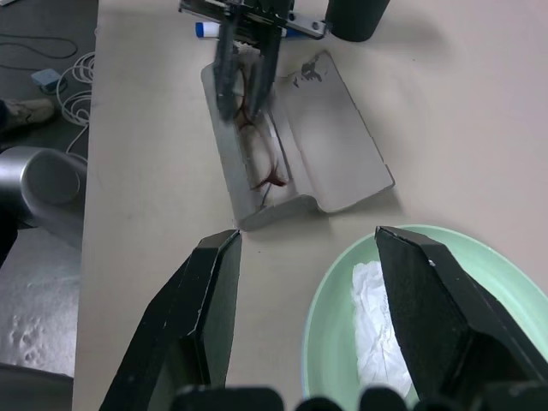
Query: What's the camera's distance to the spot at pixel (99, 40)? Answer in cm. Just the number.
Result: 24.8
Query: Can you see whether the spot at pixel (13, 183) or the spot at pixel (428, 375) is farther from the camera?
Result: spot at pixel (13, 183)
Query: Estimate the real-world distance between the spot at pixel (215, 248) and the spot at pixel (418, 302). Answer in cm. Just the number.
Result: 4.2
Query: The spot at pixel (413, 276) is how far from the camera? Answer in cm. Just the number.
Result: 7.0
